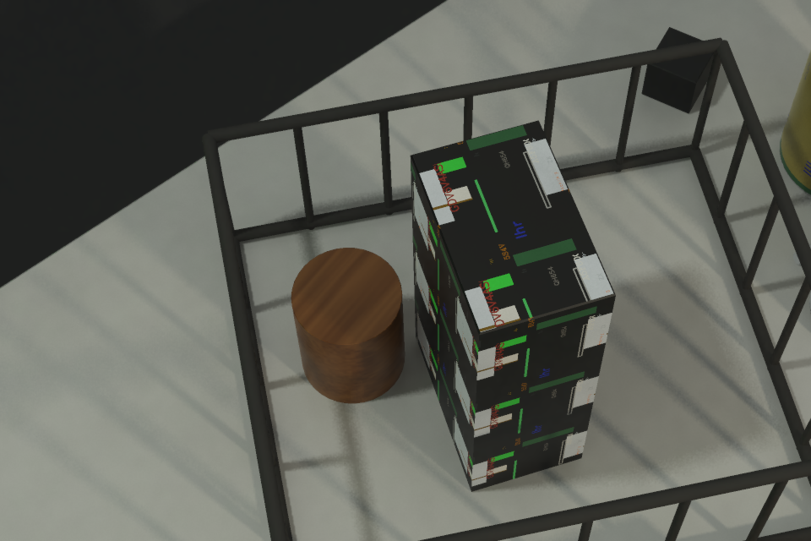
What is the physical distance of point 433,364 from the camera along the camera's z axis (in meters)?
0.81

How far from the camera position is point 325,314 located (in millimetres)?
778

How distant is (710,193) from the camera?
0.89 meters

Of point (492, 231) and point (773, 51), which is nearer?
point (492, 231)

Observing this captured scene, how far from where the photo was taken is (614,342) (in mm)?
847

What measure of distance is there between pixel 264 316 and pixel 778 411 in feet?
0.95

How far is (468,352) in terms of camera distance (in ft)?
2.25

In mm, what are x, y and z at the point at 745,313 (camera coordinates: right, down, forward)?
(193, 24, 855)

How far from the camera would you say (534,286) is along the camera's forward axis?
65.6cm

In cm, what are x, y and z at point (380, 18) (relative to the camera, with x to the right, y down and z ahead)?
(-2.0, -20.6, 122.8)

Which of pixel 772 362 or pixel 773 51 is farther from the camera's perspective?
pixel 773 51

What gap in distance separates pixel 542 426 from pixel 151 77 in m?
0.47

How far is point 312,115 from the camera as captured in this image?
0.79m

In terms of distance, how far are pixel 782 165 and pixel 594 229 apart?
0.12 m

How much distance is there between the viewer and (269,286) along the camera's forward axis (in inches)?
34.22

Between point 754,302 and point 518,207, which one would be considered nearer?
point 518,207

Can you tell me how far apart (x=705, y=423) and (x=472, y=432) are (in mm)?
154

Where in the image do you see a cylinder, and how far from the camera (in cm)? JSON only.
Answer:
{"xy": [350, 325], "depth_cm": 77.5}
